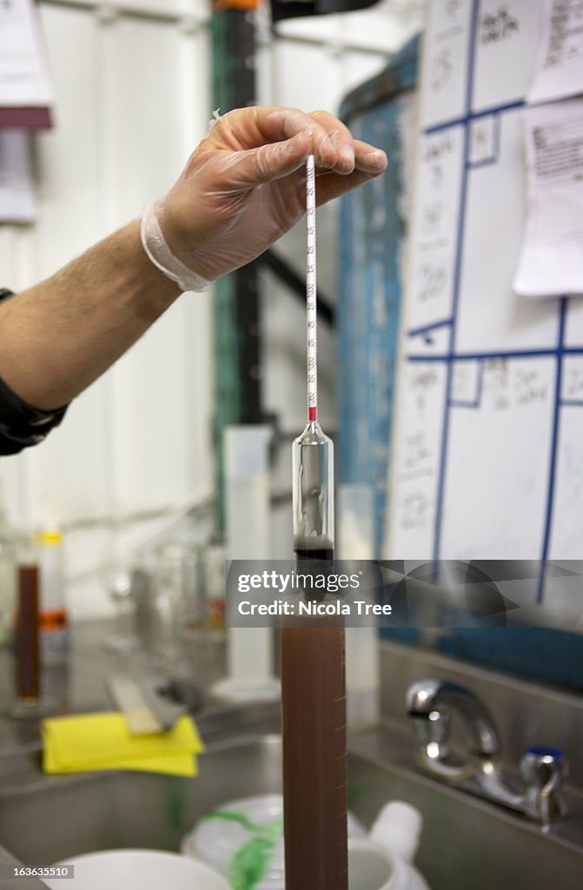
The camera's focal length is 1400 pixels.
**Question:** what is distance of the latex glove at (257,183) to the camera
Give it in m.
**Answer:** 0.949 metres

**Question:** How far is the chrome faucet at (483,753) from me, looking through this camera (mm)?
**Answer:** 1167 millimetres

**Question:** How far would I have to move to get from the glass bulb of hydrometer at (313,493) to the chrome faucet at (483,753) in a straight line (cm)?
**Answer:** 43.3 centimetres

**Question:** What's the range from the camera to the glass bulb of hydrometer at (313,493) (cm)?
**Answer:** 83.0 centimetres

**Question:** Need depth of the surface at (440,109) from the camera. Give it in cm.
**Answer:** 138.8 centimetres

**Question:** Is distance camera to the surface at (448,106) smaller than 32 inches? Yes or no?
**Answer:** no

